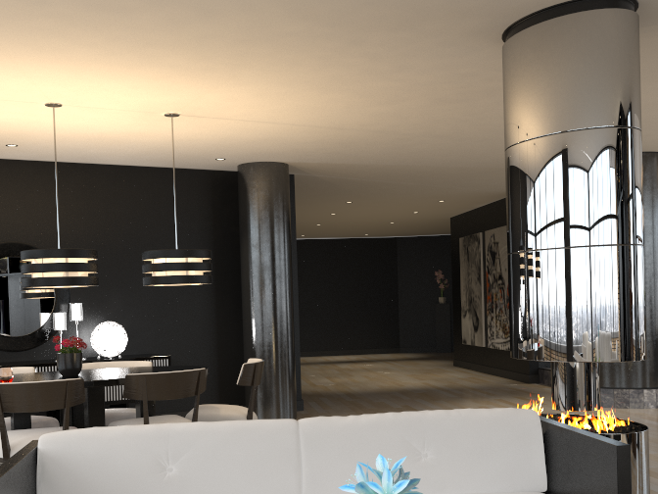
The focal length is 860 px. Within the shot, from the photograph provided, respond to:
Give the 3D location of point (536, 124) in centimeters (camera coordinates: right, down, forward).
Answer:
(110, -64, 467)

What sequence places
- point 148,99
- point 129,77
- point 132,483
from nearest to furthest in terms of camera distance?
point 132,483 < point 129,77 < point 148,99

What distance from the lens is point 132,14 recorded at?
4509 mm

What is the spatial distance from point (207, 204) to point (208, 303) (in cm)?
108

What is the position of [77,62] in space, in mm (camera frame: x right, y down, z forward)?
(-1515, -1106, 5320)

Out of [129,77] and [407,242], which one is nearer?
[129,77]

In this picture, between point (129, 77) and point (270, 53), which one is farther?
point (129, 77)

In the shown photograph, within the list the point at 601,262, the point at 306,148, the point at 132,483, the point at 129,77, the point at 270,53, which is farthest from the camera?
the point at 306,148

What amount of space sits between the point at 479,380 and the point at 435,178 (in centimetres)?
359

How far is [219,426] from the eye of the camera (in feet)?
10.5

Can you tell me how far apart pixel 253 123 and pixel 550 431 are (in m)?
4.54

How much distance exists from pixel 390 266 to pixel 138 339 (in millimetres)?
11925

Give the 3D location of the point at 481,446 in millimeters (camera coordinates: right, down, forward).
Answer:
(588, 768, 3287)

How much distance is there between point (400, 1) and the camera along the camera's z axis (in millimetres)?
4463

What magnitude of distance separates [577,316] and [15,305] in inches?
231

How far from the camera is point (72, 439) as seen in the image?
311 cm

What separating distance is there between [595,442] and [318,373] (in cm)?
1227

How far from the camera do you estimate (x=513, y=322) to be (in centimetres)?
486

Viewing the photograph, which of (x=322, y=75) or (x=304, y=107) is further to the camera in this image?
(x=304, y=107)

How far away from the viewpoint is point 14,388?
533 cm

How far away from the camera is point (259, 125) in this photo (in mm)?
7347

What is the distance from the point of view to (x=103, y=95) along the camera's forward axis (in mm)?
6144

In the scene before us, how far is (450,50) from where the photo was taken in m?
5.35
